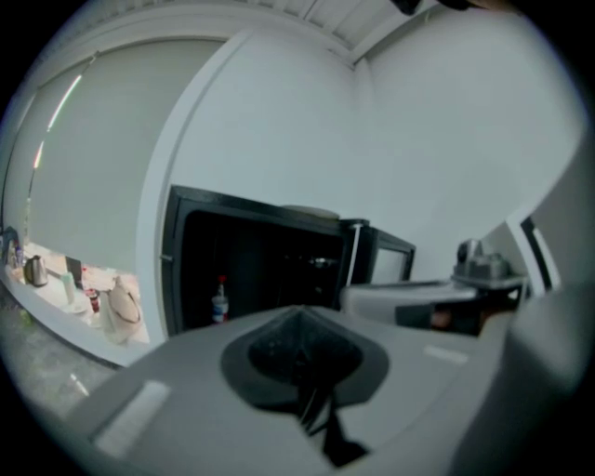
distance from camera to point (360, 233)? Answer in centimeters. Just the number.
30.0
What's the depth to point (273, 172)? Answer in centimeters. Just the number.
58.8
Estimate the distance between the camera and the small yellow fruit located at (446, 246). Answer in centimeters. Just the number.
Not in view.
Find a bottle and give the pixel.
(219, 302)
